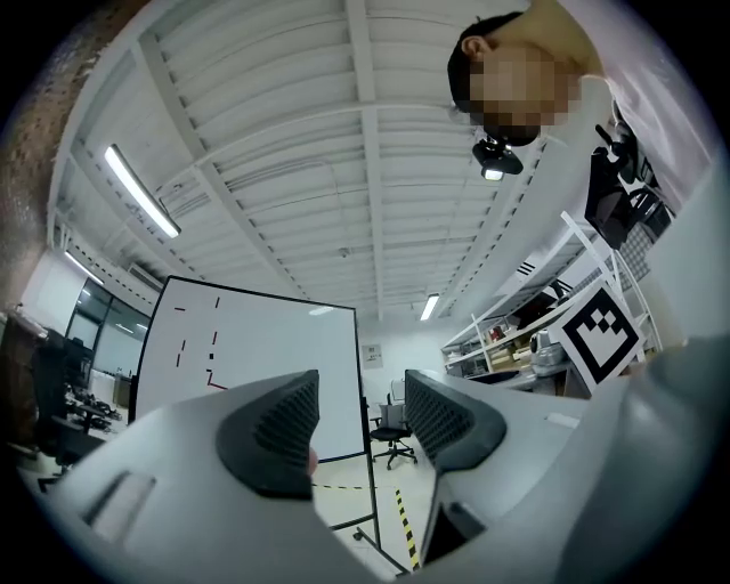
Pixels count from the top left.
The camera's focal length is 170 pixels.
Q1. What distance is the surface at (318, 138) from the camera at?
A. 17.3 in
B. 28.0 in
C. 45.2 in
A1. C.

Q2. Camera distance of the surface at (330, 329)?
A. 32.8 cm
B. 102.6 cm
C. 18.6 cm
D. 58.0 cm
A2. B.

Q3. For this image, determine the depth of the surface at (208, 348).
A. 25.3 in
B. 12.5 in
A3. A.

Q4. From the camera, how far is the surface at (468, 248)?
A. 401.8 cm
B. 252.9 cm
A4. B.

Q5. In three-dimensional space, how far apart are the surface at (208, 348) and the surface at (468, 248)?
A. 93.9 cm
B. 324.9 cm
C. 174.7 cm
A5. B.

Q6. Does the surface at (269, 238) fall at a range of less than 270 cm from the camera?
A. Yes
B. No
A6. A.

